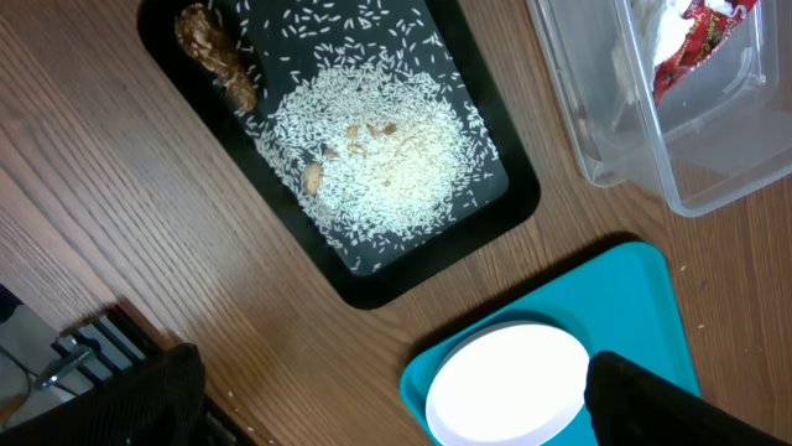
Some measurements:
Tell me which is closer to the gripper: the teal tray at pixel <609, 301> or the black tray at pixel <366, 291>.
Answer:
the black tray
